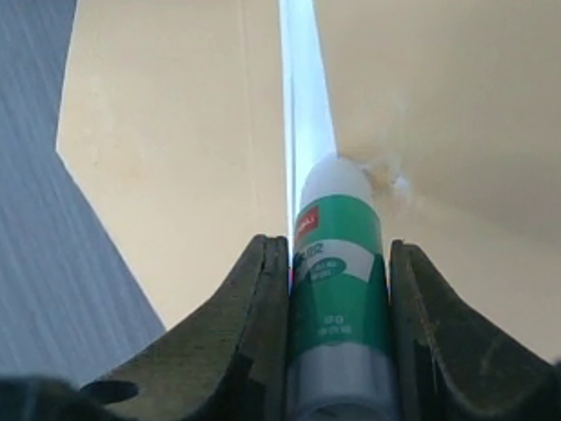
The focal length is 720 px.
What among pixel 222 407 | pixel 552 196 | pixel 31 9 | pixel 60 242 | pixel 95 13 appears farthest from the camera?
pixel 60 242

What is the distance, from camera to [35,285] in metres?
0.304

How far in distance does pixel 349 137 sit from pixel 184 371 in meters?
0.098

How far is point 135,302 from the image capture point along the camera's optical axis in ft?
0.873

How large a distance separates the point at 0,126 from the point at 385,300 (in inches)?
7.11

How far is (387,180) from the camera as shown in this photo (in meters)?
0.169

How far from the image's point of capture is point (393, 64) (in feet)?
0.503

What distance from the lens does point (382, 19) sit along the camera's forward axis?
149 mm

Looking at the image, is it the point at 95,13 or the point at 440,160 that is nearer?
the point at 440,160

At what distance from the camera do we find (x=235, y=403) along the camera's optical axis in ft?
0.243

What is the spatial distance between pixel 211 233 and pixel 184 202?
0.040 feet

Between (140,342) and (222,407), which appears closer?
(222,407)

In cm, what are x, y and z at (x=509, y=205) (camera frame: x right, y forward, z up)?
(5.1, 15.4, 0.1)

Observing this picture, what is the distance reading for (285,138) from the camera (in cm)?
18.2

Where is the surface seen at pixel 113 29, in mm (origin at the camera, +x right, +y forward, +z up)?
(-44, 190, 48)

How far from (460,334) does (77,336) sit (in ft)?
0.787

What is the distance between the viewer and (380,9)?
0.148 m

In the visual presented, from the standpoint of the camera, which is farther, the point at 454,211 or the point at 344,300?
the point at 454,211

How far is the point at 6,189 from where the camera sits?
0.918ft

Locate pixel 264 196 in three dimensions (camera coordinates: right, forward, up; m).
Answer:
(-0.004, 0.198, 0.004)

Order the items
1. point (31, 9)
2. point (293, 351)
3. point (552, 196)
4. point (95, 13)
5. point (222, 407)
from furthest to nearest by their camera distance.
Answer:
point (31, 9) → point (95, 13) → point (552, 196) → point (293, 351) → point (222, 407)

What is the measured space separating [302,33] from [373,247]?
0.054m

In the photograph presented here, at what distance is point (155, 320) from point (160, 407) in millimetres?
201
